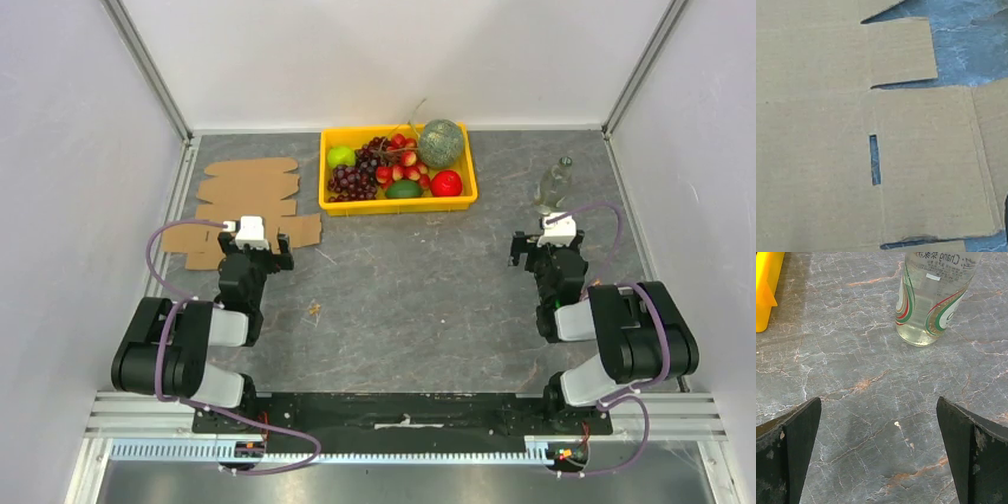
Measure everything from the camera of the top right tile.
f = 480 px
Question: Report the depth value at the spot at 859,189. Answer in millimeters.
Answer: 234mm

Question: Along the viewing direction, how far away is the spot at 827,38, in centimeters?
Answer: 29.0cm

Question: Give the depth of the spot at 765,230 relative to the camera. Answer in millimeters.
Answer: 223mm

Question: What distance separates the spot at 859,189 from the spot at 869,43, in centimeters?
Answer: 9.7cm

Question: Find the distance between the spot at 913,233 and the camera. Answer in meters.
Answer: 0.221m

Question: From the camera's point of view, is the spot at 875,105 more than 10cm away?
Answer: Yes

